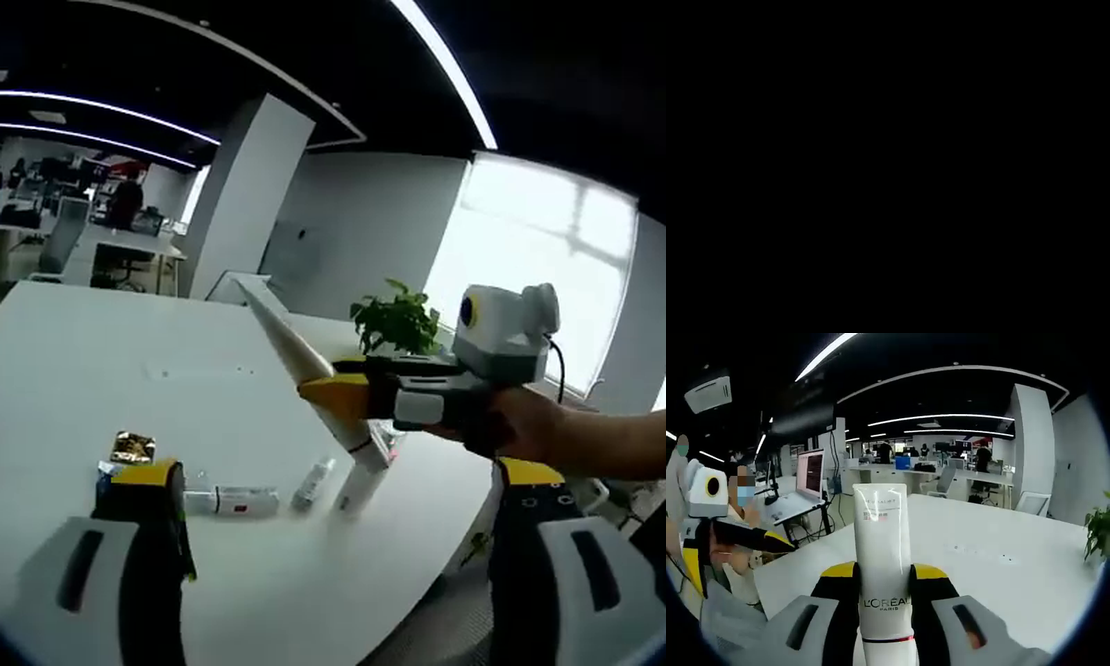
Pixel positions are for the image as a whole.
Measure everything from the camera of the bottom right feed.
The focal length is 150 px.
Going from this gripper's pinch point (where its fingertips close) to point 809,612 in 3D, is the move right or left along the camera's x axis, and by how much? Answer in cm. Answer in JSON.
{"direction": "left", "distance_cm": 4.6}

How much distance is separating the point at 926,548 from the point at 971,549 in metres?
0.18

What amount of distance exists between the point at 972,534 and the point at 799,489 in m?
0.94

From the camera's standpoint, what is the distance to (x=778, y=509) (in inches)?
22.13

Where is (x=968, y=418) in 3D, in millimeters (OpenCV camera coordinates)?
(2980, -2926, 4055)

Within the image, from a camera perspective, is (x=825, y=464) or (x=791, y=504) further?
(x=825, y=464)

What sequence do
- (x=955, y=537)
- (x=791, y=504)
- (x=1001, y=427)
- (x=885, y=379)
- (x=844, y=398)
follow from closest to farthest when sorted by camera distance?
(x=955, y=537), (x=791, y=504), (x=885, y=379), (x=844, y=398), (x=1001, y=427)

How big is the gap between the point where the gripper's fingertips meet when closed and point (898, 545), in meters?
0.03

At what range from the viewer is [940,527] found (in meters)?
0.65

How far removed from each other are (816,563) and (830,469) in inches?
159.14

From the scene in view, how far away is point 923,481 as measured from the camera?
2.76 metres

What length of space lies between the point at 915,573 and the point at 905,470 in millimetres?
2732

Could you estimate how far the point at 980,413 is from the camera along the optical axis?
10.666 feet

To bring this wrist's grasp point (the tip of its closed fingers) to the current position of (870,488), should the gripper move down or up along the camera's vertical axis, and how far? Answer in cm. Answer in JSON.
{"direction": "up", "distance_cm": 6.4}

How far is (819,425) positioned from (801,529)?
1964 mm

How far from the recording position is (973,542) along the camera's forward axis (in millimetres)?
492

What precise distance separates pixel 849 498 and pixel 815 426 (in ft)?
10.50

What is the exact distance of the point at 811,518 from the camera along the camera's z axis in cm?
191.8

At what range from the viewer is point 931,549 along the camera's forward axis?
49.5cm

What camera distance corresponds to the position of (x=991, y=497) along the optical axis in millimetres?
2944

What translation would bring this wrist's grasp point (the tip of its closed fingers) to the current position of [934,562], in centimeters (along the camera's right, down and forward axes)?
(14.7, 14.6, 29.9)

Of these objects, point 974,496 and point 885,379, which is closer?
point 885,379

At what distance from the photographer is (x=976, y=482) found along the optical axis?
2.69 meters

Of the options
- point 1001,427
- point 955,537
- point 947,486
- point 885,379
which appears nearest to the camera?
point 955,537

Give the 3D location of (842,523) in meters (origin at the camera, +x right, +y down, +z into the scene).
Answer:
(-0.707, 0.393, 2.311)

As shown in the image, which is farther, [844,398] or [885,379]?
[844,398]

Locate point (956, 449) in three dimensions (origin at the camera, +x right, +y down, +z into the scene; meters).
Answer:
(2.418, -1.747, 4.407)
